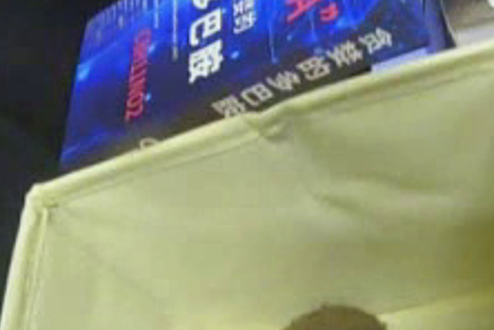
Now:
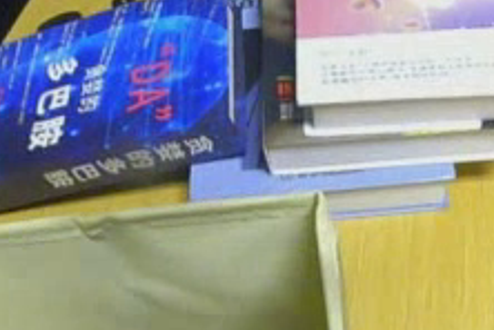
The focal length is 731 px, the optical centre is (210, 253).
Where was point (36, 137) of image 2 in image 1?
[195, 68]
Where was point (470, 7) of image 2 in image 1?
out of view
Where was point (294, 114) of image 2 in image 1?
out of view
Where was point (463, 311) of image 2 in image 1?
out of view
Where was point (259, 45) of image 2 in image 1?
out of view
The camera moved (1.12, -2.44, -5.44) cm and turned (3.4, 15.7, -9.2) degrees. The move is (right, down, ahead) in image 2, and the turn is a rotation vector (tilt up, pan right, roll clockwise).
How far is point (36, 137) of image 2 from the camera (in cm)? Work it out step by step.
In image 1: (195, 68)
Lens distortion: too large to triangulate
Depth by eye ≈ 48.9 cm
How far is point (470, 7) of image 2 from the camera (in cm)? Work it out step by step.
In image 1: out of view, so can't triangulate
Depth by eye ≈ 41.9 cm
